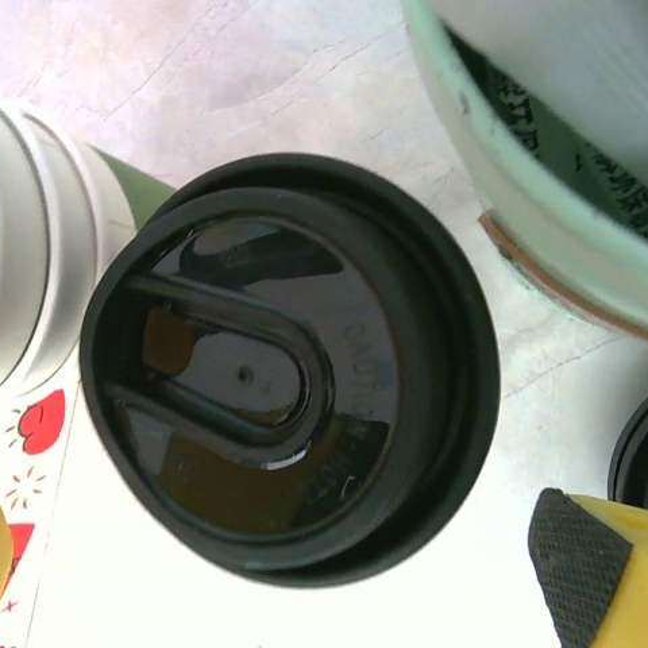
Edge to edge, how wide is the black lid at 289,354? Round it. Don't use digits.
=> eight centimetres
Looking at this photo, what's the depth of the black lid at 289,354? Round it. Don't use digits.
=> ten centimetres
